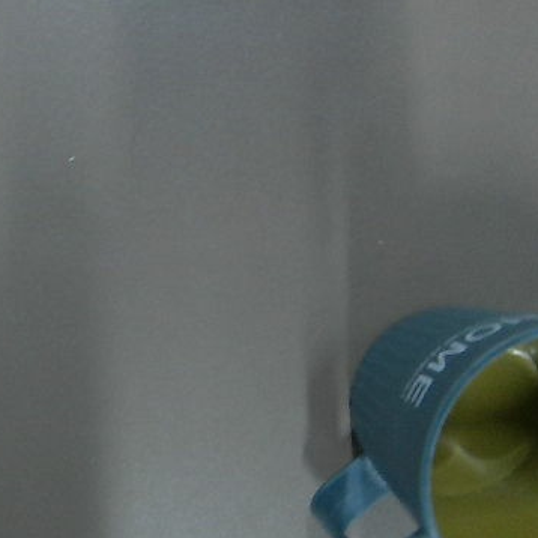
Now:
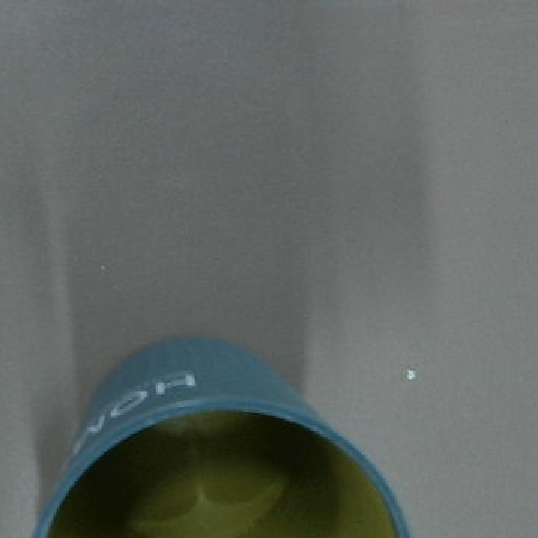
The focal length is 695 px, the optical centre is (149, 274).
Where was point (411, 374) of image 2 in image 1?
out of view
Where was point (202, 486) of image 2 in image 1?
[456, 444]
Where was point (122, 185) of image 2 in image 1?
[402, 173]
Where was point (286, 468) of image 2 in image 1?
[534, 431]
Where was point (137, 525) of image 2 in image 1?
hidden
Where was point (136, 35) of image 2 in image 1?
[423, 47]
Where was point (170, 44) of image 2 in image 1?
[452, 55]
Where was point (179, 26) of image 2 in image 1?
[461, 41]
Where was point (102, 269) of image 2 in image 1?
[380, 244]
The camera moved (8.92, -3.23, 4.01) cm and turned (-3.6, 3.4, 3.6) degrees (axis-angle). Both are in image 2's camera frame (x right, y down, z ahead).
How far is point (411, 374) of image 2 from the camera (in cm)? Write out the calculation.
In image 1: out of view, so can't triangulate
Depth ≈ 24.1 cm
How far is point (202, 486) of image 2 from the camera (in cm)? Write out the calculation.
In image 1: (456, 444)
Lens distortion: small
With the camera's turn undone = (456, 444) rotated by (3.6, -3.4, -3.6) degrees = (413, 377)
Parallax in x = 413 − 202 = 211 px
Pixels from centre = 413 − 149 = 264 px
Depth = (focal length × move right − pixels from centre × move ahead) / parallax = (695 × 8.92 − 264 × 4.01) / 211 = (6199.4 − 1058.64) / 211 = 5140.76 / 211 = 24.4 cm
